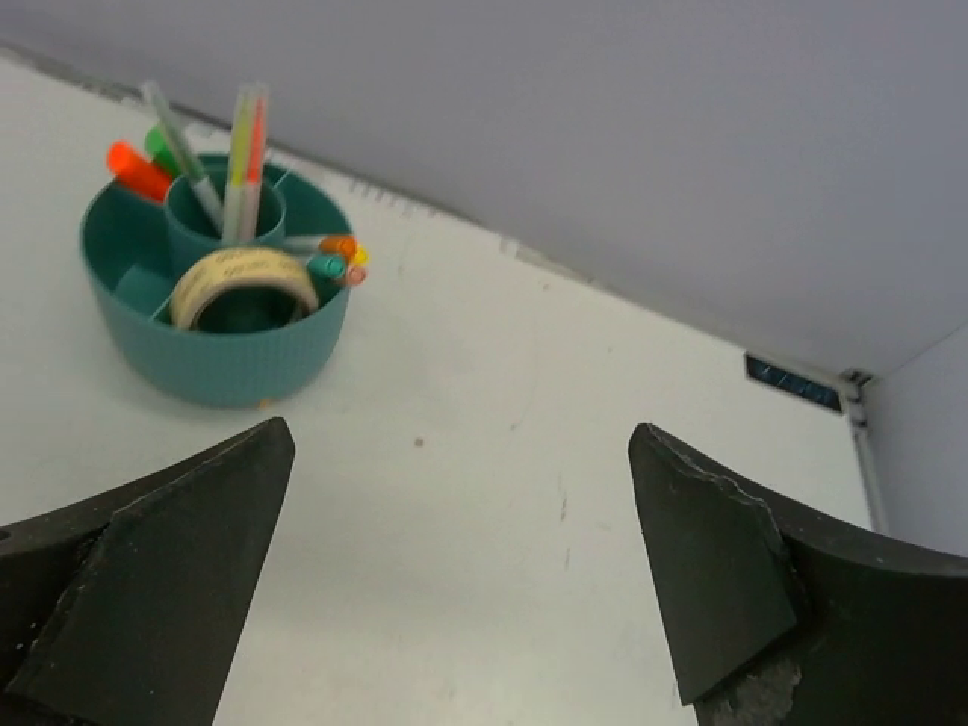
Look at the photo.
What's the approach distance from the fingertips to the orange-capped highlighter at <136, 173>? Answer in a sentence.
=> It's 213 millimeters.
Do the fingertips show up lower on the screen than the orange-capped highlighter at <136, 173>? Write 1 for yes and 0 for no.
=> 1.
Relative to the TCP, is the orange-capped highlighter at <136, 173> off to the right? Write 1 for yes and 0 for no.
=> 0
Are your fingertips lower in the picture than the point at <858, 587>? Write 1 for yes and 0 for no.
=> 0.
